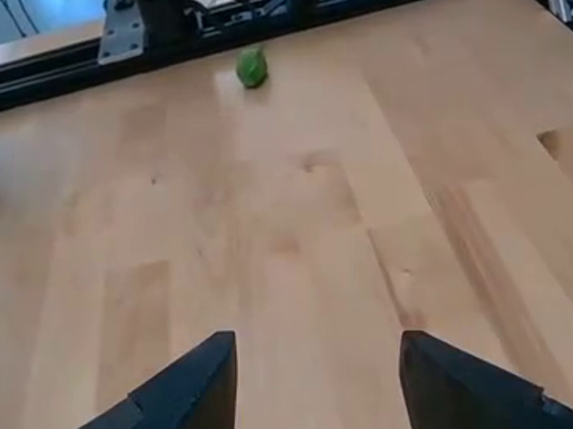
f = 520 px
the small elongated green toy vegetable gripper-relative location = left by 3.4 centimetres; up by 7.1 centimetres; forward by 41.7 centimetres
